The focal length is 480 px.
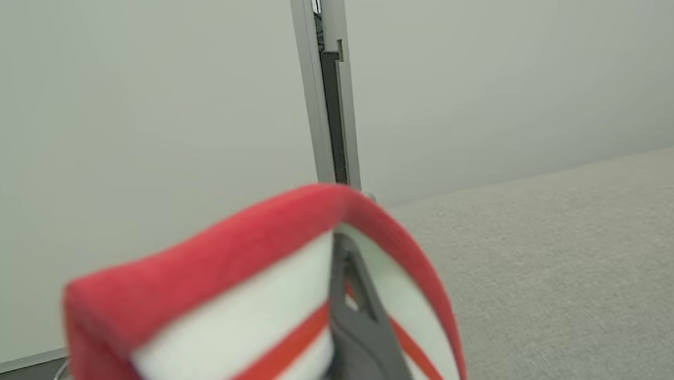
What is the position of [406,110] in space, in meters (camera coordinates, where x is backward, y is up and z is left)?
(-0.802, 0.130, -0.112)

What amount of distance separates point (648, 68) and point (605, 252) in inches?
26.59

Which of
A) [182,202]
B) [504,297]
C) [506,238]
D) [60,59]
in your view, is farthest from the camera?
[182,202]

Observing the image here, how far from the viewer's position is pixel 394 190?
2.807 ft

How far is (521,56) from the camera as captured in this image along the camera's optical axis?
814 millimetres

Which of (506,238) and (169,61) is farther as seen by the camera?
(169,61)

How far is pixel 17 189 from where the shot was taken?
2.248ft

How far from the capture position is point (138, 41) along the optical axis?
65.9 cm

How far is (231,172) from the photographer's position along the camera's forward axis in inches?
30.05

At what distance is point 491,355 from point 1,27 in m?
0.69

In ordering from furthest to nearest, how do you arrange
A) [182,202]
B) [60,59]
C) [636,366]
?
1. [182,202]
2. [60,59]
3. [636,366]

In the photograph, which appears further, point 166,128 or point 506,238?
point 166,128

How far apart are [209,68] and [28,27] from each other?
234 millimetres

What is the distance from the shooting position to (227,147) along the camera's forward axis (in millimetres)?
747

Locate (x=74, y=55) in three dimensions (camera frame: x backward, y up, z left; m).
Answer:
(-0.643, 0.182, 0.356)

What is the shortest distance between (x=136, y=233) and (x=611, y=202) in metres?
0.66

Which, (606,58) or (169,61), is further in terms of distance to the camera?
(606,58)

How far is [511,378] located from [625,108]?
2.627 feet

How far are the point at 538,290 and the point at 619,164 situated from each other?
296 millimetres

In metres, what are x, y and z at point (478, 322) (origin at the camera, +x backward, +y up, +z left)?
(-0.337, -0.094, -0.100)

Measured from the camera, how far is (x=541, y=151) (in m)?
0.90

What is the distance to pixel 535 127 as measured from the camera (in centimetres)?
87.7

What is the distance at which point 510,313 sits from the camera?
0.34 metres
